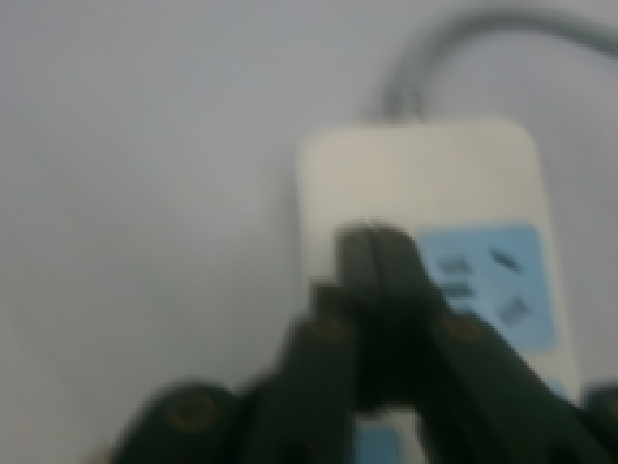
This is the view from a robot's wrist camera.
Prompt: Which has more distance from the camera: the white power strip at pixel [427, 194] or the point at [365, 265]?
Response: white power strip at pixel [427, 194]

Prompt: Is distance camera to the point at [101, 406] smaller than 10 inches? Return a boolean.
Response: True

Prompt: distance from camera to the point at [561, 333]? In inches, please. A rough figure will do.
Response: 4

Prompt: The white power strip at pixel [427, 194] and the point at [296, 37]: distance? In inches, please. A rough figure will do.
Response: 3

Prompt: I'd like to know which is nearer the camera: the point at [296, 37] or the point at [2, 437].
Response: point at [2, 437]

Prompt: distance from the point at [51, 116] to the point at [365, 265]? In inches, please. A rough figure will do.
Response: 5

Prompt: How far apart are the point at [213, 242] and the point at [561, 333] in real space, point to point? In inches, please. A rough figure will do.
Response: 4

